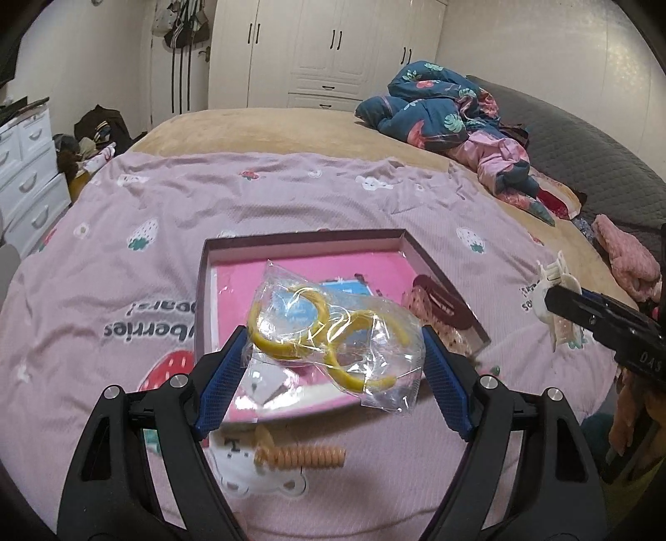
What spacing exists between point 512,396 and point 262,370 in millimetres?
203

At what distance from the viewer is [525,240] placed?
0.520 metres

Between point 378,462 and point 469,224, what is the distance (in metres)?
0.503

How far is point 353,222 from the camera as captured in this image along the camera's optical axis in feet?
1.443

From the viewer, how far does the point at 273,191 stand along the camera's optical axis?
468 mm

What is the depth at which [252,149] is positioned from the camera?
70.4 cm

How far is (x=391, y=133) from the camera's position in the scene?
1.154m

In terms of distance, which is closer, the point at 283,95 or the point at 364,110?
the point at 364,110

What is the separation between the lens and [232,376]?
8.7 cm

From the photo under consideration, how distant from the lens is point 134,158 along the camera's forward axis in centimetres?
50.3

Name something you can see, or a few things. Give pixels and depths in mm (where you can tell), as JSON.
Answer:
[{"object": "pink strawberry-print blanket", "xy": [291, 187], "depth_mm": 495}, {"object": "orange spiral hair tie", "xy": [300, 455]}, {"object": "shallow pink-lined box", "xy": [300, 246], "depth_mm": 356}]

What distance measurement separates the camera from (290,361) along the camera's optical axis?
3.73 inches

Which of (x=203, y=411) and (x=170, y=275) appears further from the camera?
(x=170, y=275)

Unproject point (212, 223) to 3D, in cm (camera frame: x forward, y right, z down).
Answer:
(37.1, -19.0, -6.6)

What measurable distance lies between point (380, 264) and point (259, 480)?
321mm

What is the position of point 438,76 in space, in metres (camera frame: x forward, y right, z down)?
(1.049, 0.586, -1.047)

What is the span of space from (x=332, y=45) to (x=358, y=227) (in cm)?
252.4
